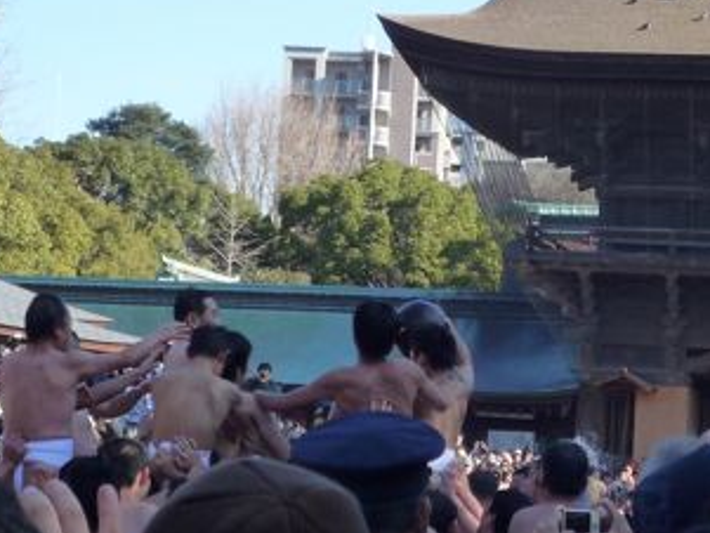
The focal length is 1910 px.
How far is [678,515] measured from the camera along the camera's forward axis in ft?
12.2

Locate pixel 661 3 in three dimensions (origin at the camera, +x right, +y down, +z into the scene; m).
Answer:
(4.77, -4.10, 29.39)

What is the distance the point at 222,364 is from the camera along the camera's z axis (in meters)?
7.66

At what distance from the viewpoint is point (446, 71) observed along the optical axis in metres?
27.6

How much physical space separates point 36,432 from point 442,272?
39.2 metres

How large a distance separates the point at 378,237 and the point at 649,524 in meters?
42.9

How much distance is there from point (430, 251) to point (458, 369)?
3863 centimetres

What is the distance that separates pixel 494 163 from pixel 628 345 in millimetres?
3523

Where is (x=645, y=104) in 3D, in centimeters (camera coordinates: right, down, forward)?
(419, -233, 2736)

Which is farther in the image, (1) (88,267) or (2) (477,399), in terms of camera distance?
(1) (88,267)

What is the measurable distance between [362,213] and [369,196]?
59 cm

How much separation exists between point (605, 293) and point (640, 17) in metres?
4.32

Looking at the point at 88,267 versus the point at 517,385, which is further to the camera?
the point at 88,267

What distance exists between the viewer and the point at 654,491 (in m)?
3.79

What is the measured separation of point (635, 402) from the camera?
27.8 meters

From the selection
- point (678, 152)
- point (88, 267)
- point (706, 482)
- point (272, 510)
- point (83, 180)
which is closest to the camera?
point (272, 510)

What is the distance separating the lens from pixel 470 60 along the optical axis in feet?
89.6

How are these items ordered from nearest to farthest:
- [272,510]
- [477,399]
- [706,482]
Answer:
[272,510], [706,482], [477,399]

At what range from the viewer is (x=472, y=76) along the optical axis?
27.6m

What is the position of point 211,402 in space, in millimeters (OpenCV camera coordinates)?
(-547, 516, 7347)

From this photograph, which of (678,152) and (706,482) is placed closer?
(706,482)

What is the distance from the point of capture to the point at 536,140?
2873cm

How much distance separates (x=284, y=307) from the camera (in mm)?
36670
